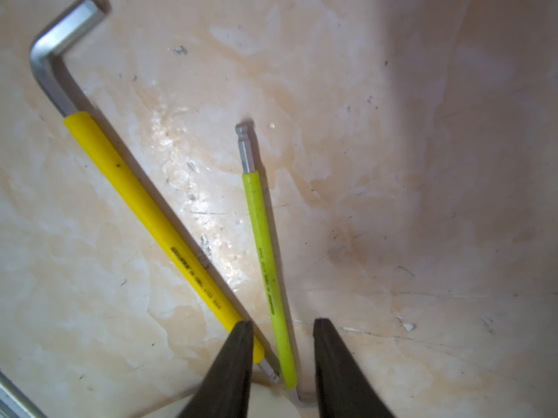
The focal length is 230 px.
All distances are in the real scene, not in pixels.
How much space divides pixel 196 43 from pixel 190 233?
0.076 metres

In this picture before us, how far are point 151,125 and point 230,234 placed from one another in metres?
0.057

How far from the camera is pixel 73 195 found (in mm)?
110

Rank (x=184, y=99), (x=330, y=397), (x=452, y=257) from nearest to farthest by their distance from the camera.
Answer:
(x=330, y=397) → (x=184, y=99) → (x=452, y=257)

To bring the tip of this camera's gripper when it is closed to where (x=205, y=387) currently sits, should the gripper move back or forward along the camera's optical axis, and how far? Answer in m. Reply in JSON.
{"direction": "back", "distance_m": 0.032}

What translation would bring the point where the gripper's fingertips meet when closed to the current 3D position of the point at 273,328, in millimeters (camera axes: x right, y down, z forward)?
(-4, 10, 31)

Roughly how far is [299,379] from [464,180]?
0.137 metres

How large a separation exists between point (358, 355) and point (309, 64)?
5.72 inches

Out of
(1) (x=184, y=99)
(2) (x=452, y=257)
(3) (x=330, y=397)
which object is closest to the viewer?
(3) (x=330, y=397)

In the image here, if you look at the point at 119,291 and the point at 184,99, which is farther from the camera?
the point at 119,291

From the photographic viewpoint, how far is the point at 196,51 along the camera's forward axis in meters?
0.091

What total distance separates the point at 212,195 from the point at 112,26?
0.071 meters

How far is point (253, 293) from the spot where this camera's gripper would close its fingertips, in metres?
0.035

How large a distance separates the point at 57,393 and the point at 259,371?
13.4cm

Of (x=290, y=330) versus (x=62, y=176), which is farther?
(x=290, y=330)

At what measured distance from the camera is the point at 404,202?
10.9 cm

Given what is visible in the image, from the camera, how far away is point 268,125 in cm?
9.9

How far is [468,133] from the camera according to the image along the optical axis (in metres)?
0.099

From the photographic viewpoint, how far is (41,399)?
0.155 metres

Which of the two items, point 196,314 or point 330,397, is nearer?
point 330,397

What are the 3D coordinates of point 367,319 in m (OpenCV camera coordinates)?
(0.049, 0.057, 0.130)

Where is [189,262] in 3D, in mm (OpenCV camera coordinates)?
(-43, 24, 113)

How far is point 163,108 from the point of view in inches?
3.84

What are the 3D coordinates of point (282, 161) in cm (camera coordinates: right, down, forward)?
(0.2, -2.0, 10.4)

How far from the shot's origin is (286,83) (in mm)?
94

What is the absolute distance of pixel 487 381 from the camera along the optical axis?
14.3 cm

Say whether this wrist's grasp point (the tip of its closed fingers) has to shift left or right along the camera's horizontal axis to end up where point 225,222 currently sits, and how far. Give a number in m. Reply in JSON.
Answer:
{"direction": "left", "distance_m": 0.027}
